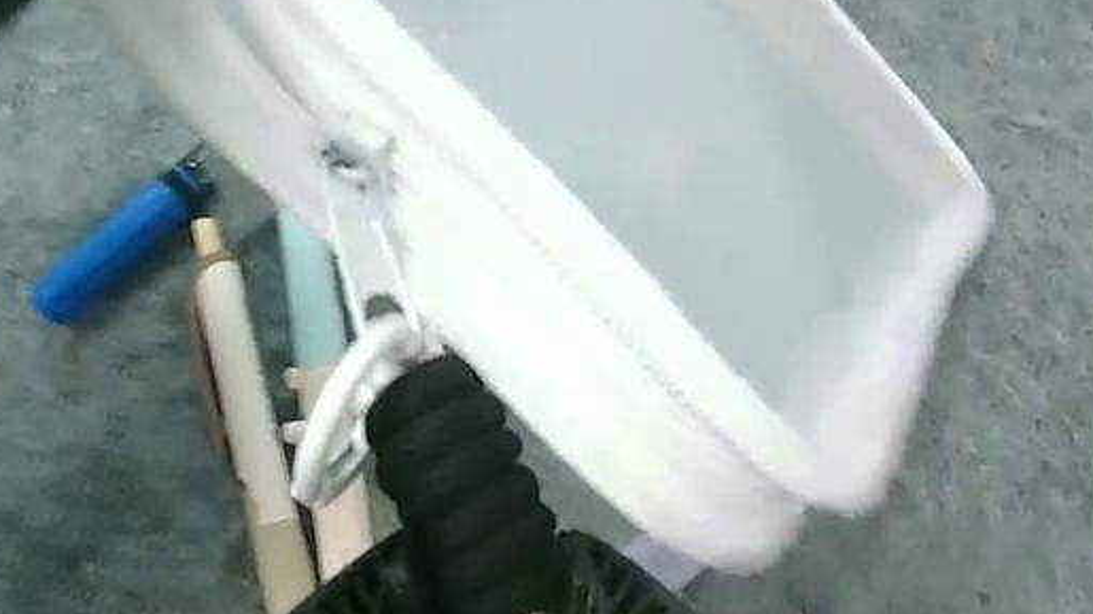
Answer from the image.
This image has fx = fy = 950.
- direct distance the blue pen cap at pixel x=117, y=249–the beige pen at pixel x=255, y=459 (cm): 6.3
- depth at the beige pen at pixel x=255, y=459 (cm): 21.6
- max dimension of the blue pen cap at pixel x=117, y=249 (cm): 5.0
